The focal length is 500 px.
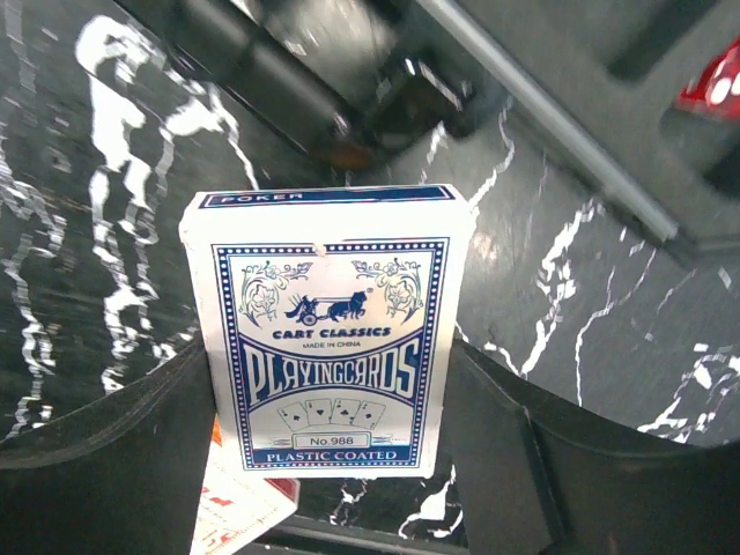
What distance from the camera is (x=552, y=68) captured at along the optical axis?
0.13m

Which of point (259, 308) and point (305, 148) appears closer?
point (259, 308)

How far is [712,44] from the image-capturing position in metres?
0.13

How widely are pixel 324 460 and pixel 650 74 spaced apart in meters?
0.14

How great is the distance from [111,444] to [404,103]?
11.6 cm

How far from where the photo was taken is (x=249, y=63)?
15.5 cm

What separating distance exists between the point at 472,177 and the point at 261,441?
0.12m

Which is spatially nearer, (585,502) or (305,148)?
(585,502)

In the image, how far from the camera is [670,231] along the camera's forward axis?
154 mm

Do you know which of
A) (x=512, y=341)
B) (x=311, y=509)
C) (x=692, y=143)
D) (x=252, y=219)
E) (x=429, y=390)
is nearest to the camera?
(x=252, y=219)

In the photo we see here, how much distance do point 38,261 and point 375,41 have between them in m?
0.16

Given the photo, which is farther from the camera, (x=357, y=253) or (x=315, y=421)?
(x=315, y=421)

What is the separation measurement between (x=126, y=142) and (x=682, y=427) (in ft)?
0.93

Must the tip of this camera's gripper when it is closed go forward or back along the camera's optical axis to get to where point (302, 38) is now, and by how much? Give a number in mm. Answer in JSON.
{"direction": "forward", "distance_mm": 25}

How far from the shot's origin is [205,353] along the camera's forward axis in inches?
4.91

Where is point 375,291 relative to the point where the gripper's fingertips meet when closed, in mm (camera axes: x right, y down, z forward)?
(12, -17, -30)

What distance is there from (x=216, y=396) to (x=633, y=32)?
0.16m

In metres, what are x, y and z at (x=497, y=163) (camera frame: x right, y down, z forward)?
(0.049, -0.044, 0.196)

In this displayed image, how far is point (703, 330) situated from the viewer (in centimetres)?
23.0

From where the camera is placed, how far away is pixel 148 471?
0.280ft

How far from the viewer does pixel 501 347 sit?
228mm

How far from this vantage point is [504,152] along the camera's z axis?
19.4cm

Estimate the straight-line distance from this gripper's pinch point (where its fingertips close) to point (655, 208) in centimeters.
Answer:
10.2

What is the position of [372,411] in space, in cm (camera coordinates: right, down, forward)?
(0.1, 3.6, 13.6)

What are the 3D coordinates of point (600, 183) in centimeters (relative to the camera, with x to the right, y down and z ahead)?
(6.9, -2.8, 15.5)

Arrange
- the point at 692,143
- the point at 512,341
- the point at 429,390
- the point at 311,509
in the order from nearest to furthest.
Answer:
the point at 429,390
the point at 692,143
the point at 512,341
the point at 311,509

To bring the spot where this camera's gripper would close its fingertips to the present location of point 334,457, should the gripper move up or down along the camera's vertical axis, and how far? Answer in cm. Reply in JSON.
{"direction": "down", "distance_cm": 3.1}
